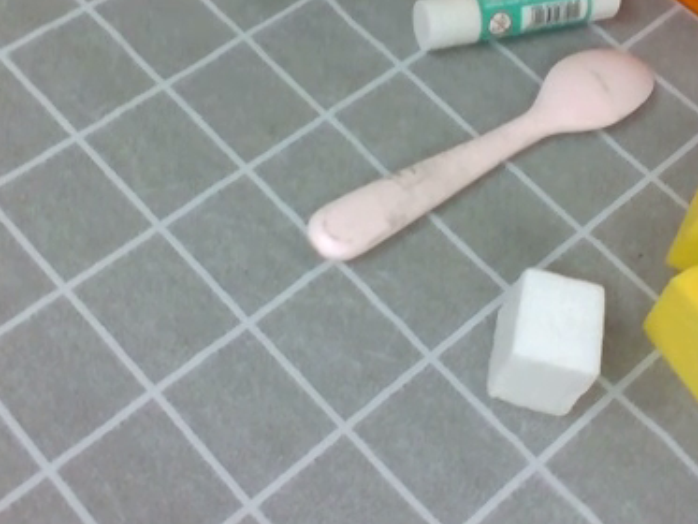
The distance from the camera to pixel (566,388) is 36 centimetres.
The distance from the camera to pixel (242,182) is 41 centimetres.
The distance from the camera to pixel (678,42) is 47 centimetres.
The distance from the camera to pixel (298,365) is 38 centimetres.
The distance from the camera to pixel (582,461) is 38 centimetres.
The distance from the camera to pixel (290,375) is 38 centimetres.
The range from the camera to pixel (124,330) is 38 centimetres.
